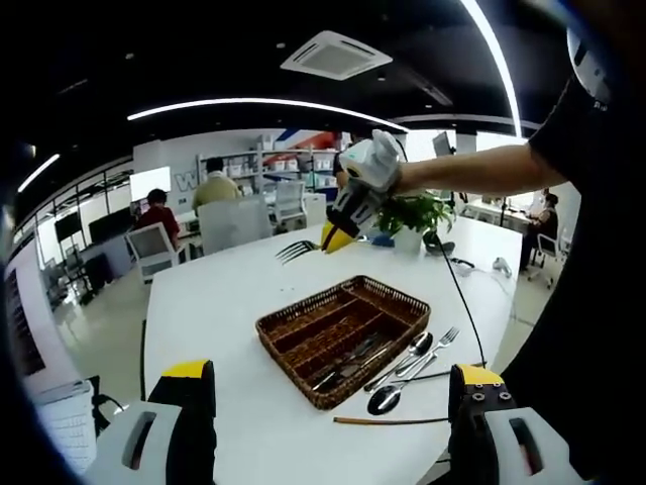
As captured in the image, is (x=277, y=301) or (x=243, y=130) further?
(x=243, y=130)

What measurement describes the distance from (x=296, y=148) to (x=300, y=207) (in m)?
2.839

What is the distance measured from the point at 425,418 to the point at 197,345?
19.97 inches

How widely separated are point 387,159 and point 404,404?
1.290 feet

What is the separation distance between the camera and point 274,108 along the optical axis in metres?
3.771

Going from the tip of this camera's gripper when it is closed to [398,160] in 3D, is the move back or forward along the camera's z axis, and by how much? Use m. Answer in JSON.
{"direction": "forward", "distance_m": 0.144}

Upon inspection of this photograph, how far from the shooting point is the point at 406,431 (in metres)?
0.247

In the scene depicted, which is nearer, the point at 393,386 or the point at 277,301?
the point at 393,386

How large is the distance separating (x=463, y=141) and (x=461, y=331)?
5.500 m

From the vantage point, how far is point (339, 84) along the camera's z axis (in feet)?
9.226

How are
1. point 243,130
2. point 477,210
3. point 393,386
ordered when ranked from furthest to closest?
point 243,130
point 477,210
point 393,386

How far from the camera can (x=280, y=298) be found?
0.615 m

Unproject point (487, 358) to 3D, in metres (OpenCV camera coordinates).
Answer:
(0.345, 0.219, 0.355)

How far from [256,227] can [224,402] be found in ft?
3.802

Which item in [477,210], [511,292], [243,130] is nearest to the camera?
[511,292]

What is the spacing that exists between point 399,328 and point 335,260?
1.559ft

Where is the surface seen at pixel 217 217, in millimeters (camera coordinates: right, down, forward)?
(-726, -270, 1152)

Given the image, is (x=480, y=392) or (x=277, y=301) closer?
(x=480, y=392)

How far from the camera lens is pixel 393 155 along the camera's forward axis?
25.2 centimetres

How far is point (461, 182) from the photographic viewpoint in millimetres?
267

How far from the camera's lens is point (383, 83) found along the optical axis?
8.996 ft

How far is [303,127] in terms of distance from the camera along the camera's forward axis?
4.516 m

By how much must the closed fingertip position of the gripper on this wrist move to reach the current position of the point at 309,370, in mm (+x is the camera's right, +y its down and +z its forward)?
(-46, 155, 239)

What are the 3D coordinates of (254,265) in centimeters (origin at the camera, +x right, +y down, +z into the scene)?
(-32.9, 1.6, 83.0)

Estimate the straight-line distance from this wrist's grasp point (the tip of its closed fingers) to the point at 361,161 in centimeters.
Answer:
23.0

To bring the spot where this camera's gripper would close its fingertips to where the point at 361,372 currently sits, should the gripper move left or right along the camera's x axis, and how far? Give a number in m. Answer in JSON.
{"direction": "right", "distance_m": 0.049}

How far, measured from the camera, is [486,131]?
3376mm
